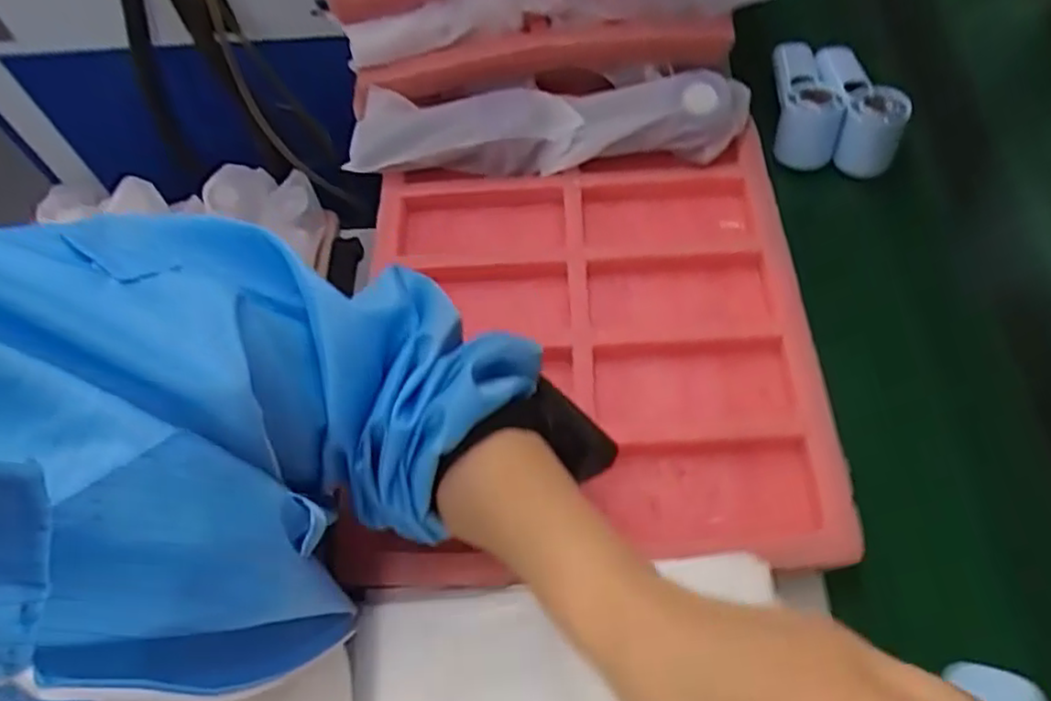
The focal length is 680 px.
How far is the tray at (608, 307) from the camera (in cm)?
52.3
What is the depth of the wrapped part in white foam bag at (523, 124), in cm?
59.9
